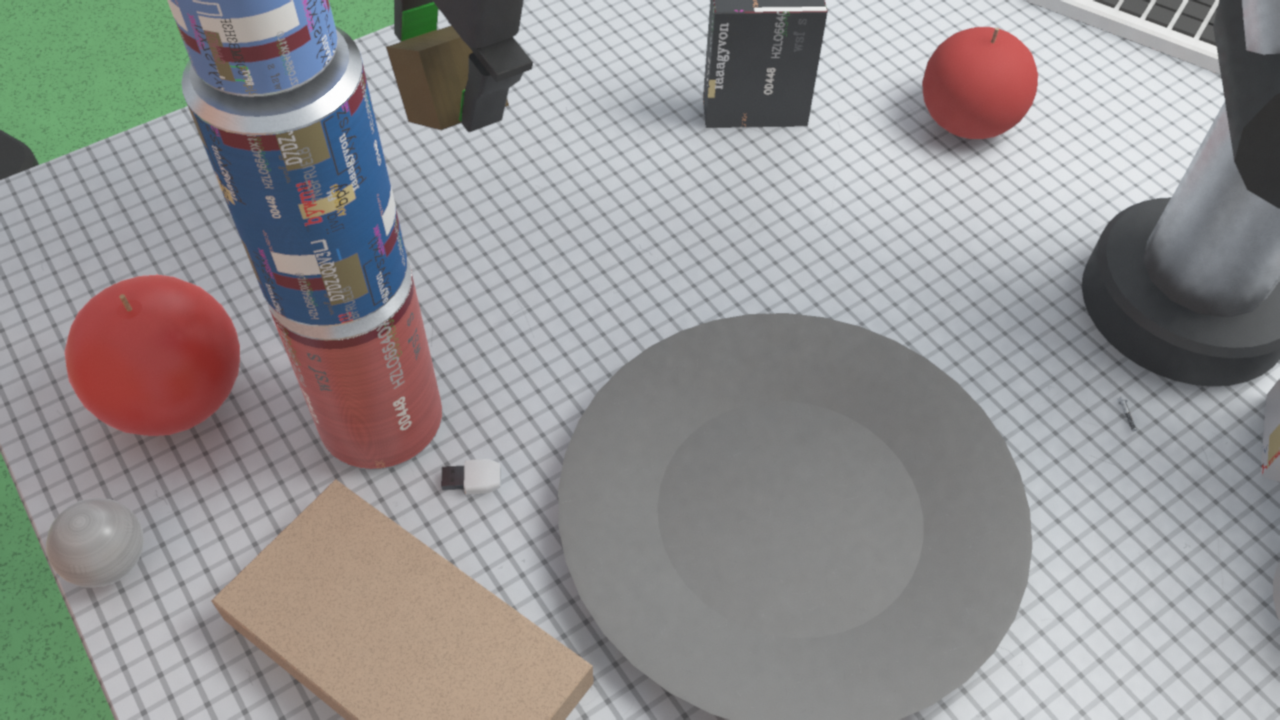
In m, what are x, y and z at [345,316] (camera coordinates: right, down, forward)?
(-0.128, -0.019, 0.504)

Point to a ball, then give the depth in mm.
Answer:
(94, 542), 542 mm

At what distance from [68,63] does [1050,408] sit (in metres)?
1.90

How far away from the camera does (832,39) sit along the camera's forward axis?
81.8cm

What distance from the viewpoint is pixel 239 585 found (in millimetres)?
546

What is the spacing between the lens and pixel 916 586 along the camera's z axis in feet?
1.87

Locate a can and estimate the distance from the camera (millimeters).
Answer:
(308, 190), 442 millimeters

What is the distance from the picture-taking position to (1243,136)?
518 millimetres

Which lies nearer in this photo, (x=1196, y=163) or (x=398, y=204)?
(x=1196, y=163)

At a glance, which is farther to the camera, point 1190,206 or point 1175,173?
point 1175,173

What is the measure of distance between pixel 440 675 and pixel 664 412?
183 mm

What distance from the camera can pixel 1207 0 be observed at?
0.82 m

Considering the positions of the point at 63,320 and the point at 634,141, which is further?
the point at 634,141

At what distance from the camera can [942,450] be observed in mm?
610

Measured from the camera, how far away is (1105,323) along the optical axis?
65.8 centimetres

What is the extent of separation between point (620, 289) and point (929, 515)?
219 mm

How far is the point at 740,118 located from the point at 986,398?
247 mm

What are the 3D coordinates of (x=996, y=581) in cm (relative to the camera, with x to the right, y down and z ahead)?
(17.2, 10.7, 56.2)

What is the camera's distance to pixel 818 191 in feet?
2.40
